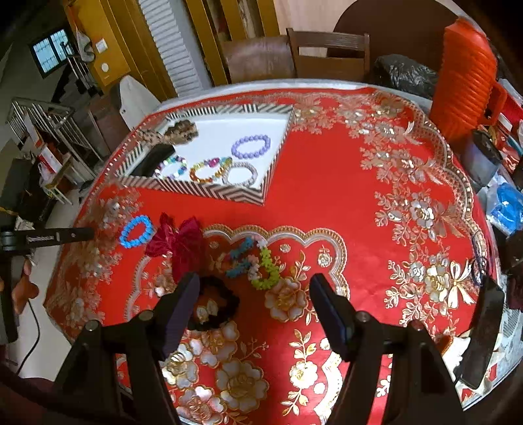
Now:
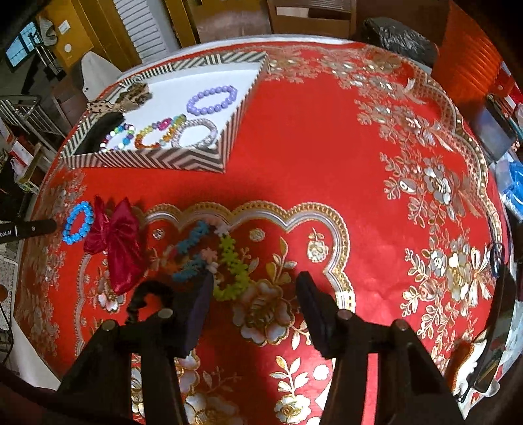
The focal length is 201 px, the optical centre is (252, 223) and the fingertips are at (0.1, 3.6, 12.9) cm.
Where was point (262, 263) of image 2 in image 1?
[288, 266]
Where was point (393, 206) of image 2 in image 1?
[380, 231]
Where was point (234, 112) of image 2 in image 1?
[271, 162]
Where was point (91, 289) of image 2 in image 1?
[148, 283]
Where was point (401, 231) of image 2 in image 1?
[386, 248]
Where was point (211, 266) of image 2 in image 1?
[254, 267]
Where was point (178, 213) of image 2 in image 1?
[230, 231]
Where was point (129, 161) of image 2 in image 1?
[188, 189]
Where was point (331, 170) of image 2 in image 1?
[337, 205]
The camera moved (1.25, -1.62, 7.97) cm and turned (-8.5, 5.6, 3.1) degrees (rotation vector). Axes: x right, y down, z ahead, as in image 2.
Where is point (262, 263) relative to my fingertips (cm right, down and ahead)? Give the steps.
Match in image 1: (288, 266)
Lens distortion: small
With the camera's turn undone = (288, 266) rotated by (8.5, -5.6, -3.1) degrees = (269, 234)
Parallax in y = 234 - 263 = -29 px
Pixels from centre = 234 - 223 = 11 px
Depth = (focal length * move down - pixels from centre * move ahead) / parallax = (201 * (-1.62) - 11 * 7.97) / (-29) = (-325.62 - 87.67) / (-29) = -413.29 / (-29) = 14.3 cm
Right of the camera = (x - centre x) * depth / focal length = (262 - 252) * 14.3 / 201 = 0.7 cm
Down from the camera = (y - centre y) * depth / focal length = (263 - 223) * 14.3 / 201 = 2.8 cm
From the fingertips = (right, down, depth) - fingertips = (0.7, 2.8, 14.3) - (0.1, 3.6, 12.9) = (0.6, -0.8, 1.4) cm
Between the fingers? no
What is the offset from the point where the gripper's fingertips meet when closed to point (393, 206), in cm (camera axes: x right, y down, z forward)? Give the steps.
Match in image 1: (380, 231)
Lens distortion: large, but it has little effect on this depth
With the camera's turn undone = (380, 231) rotated by (8.5, -5.6, -3.1) degrees = (354, 195)
Parallax in x = 354 - 393 = -39 px
Pixels from centre = 354 - 252 = 102 px
Depth = (focal length * move right - pixels from centre * move ahead) / parallax = (201 * 1.25 - 102 * 7.97) / (-39) = (251.25 - 812.94) / (-39) = -561.69 / (-39) = 14.4 cm
Right of the camera ≈ 12.3 cm
Down from the camera ≈ -1.5 cm
From the fingertips = (right, down, depth) - fingertips = (12.3, -1.5, 14.4) - (0.1, 3.6, 12.9) = (12.2, -5.1, 1.5) cm
Between the fingers? no
